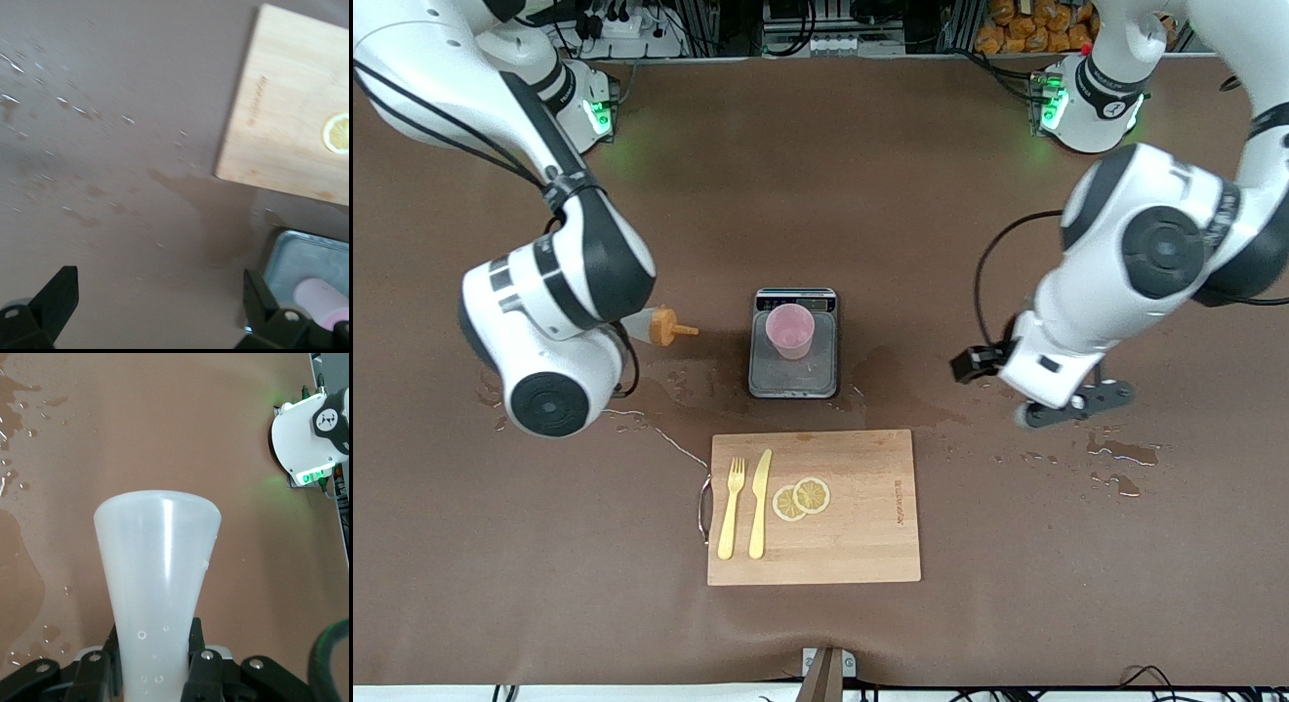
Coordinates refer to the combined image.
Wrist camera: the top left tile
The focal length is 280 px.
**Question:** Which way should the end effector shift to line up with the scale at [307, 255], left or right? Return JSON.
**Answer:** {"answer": "right"}

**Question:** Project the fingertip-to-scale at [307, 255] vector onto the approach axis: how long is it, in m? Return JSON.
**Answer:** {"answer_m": 0.264}

